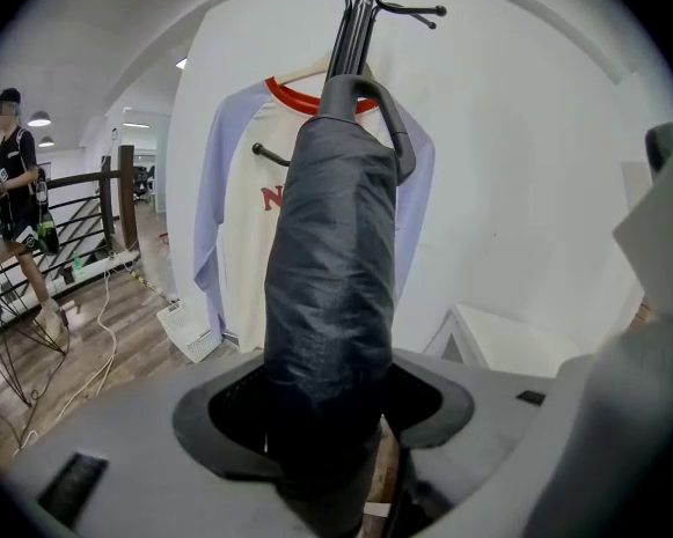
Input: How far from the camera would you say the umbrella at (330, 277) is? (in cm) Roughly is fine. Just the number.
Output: 8
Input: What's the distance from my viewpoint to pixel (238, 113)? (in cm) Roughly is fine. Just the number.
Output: 22
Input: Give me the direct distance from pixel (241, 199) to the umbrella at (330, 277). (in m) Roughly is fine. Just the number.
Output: 0.32
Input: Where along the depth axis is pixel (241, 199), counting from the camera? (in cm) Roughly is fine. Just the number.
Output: 30
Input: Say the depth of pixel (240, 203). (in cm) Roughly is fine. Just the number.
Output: 30
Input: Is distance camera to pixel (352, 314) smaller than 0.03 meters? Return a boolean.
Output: False
